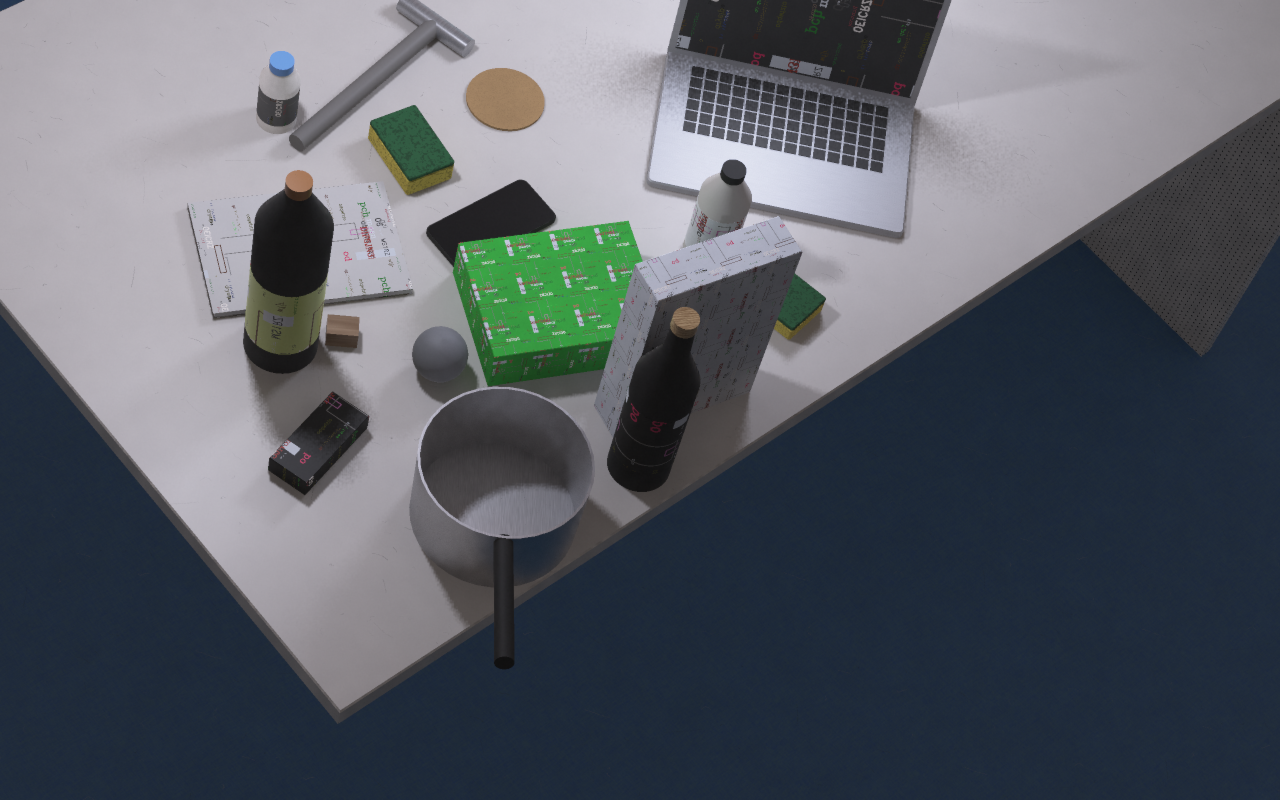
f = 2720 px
Operator: At what distance from the camera does the pot near (500, 493) appear (metres)? Return JSON.
Robot: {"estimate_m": 3.1}
Operator: Estimate depth: the box near (545, 299). Report lengths in metres. Return JSON.
Robot: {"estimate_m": 3.2}
Operator: Tell me how far into the scene the bottle near (656, 409) sits, measured from the camera. Report lengths in metres. Return JSON.
Robot: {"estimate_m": 3.0}
Operator: Estimate the camera's range to the sponge near (411, 149). Report lengths in metres. Return JSON.
Robot: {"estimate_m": 3.4}
Operator: For the spot at pixel (762, 184) and the spot at pixel (826, 410), whose distance to the camera is larger? Return JSON.
Robot: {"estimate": "spot at pixel (826, 410)"}
Operator: Can you estimate how far the box near (545, 299) is from the bottle near (656, 409) (metres)? Return JSON.
Robot: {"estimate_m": 0.3}
Operator: what's the real distance the pot near (500, 493) to the spot at pixel (421, 180)
Report lengths in metres. Return JSON.
Robot: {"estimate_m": 0.4}
